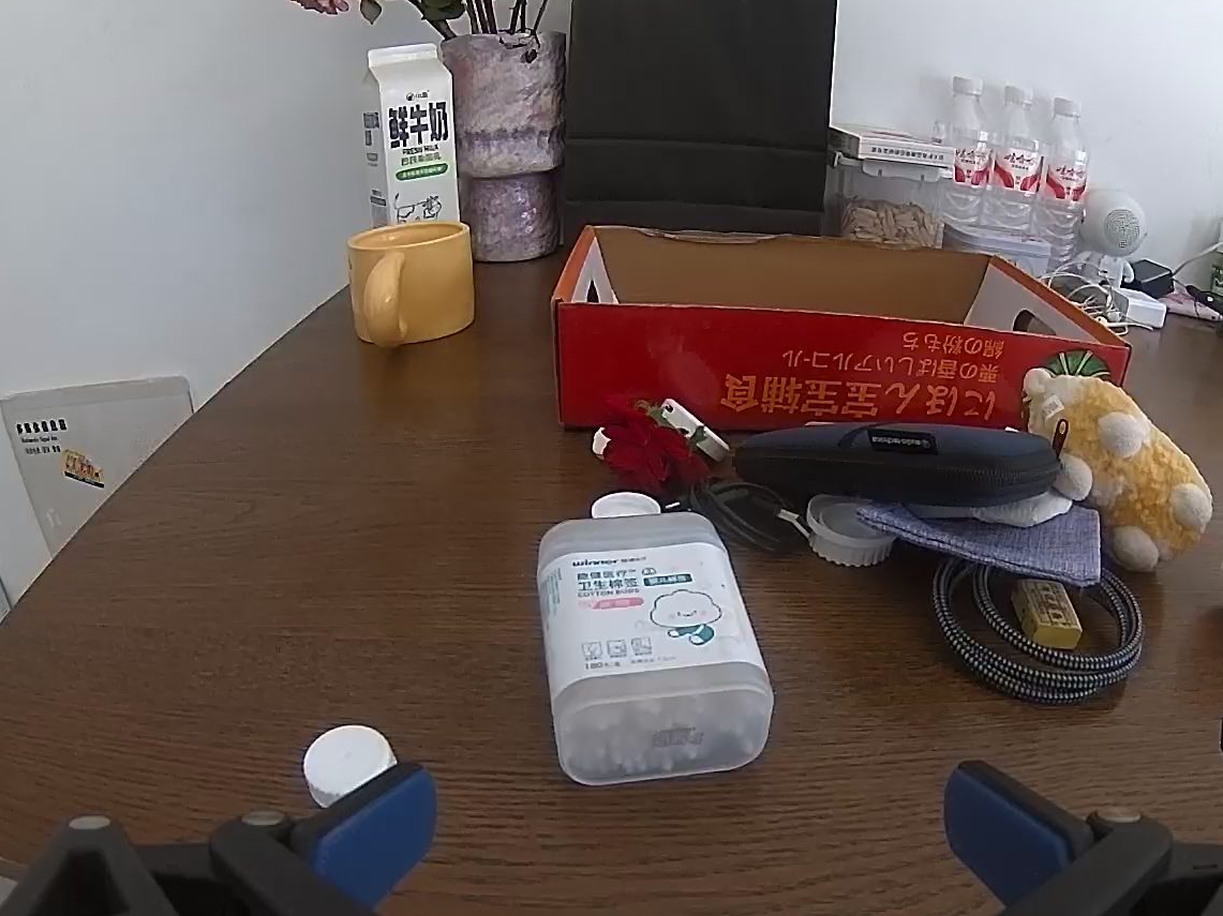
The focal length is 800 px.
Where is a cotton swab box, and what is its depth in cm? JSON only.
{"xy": [652, 640], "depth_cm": 23.0}
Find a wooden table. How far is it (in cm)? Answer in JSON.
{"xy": [268, 544], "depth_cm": 33.6}
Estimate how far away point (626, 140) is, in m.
0.691
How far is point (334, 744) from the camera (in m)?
0.231
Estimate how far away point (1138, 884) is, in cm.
7.4
